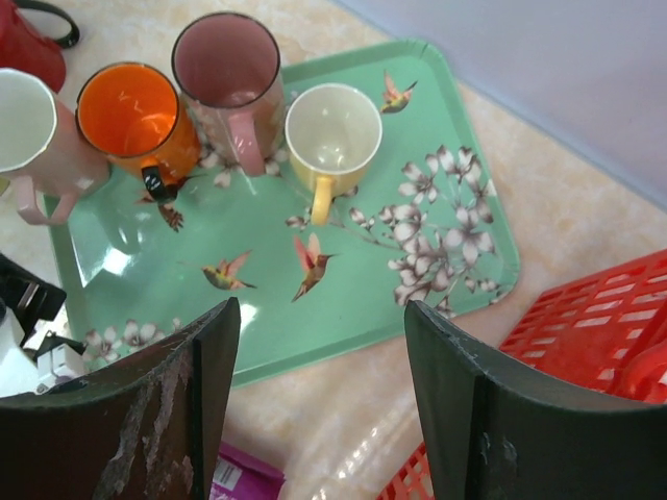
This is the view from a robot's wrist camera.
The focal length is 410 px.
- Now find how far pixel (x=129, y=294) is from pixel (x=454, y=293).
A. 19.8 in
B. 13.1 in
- B. 13.1 in
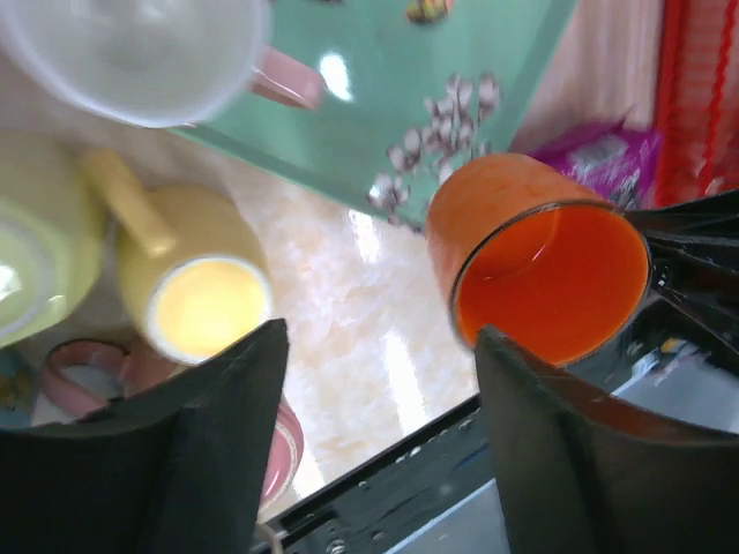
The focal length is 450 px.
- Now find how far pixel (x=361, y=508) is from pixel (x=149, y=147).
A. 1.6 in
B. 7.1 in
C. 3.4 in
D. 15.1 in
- D. 15.1 in
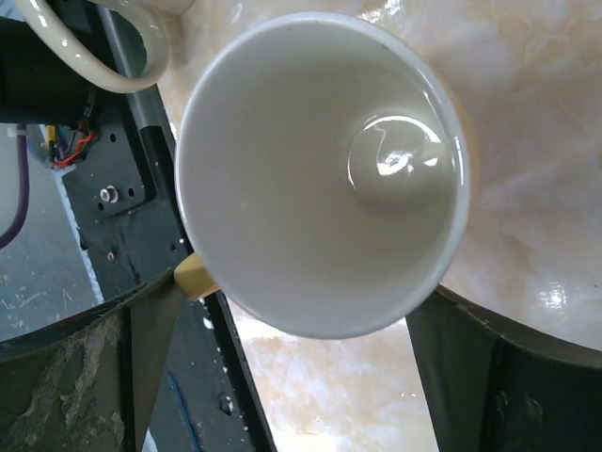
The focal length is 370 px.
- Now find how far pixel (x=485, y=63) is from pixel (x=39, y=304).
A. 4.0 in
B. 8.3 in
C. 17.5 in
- C. 17.5 in
